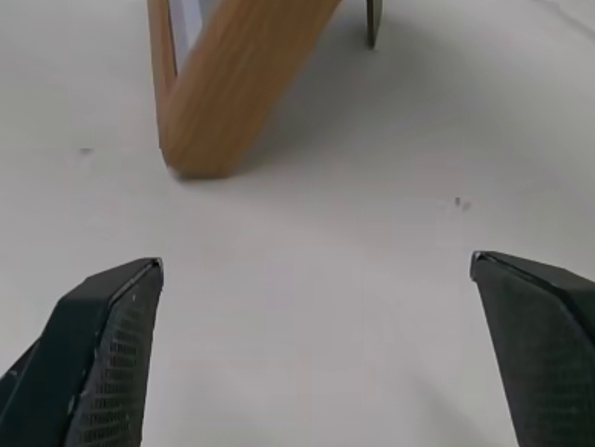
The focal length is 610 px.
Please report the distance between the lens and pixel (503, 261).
9.7 centimetres, roughly.
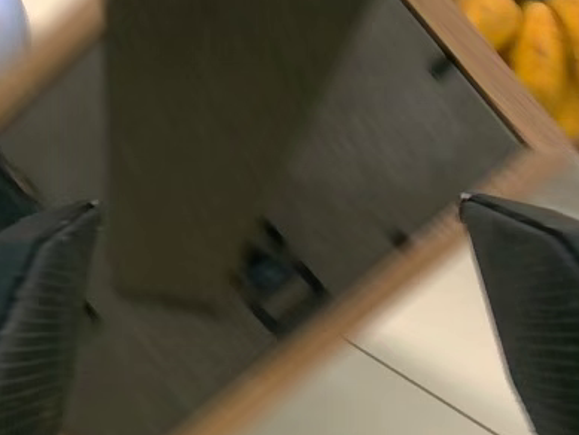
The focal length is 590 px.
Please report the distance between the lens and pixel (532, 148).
17.1 centimetres, roughly.
